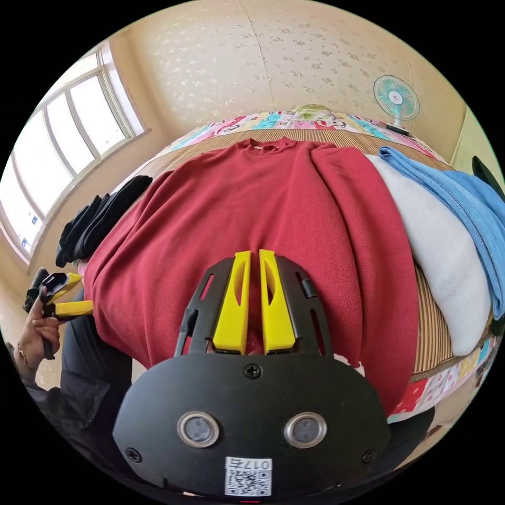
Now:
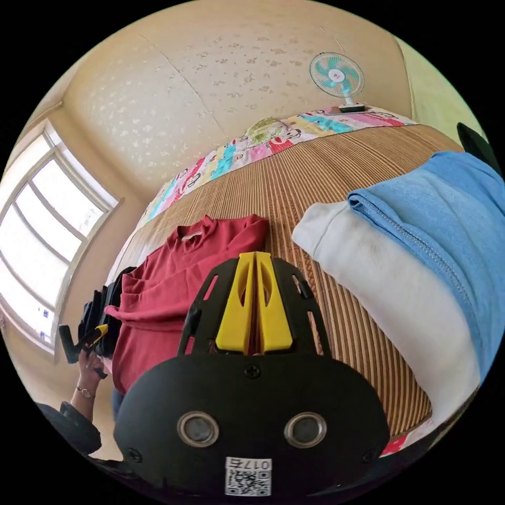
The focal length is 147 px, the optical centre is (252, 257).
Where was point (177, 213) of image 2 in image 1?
[209, 145]
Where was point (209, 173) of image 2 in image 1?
[249, 126]
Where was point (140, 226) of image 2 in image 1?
[162, 154]
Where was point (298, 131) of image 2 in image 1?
[344, 123]
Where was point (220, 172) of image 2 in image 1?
[261, 127]
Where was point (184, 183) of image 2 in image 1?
[219, 129]
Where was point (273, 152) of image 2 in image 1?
[317, 128]
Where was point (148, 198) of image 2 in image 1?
[174, 136]
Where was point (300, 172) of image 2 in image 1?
[339, 145]
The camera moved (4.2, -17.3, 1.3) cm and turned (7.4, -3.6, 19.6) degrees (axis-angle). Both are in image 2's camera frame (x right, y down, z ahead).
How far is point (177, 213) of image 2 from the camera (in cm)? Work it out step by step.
Match in image 1: (209, 145)
Lens distortion: too large to triangulate
Depth by eye ≈ 72.6 cm
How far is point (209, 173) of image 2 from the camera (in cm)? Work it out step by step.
Match in image 1: (249, 126)
Lens distortion: too large to triangulate
Depth by eye ≈ 86.5 cm
